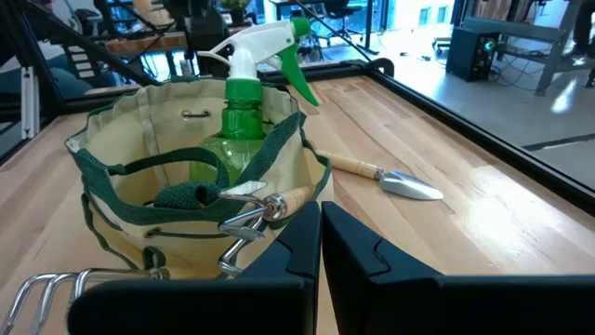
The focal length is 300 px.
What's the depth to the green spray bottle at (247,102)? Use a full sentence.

The z-distance from the camera to the green spray bottle at (247,102) is 25.5 cm.

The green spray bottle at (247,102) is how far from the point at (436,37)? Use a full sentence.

The Euclidean distance from the point at (436,37) to the green spray bottle at (247,102) measures 422.9 cm.

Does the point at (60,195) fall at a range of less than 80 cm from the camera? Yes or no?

yes

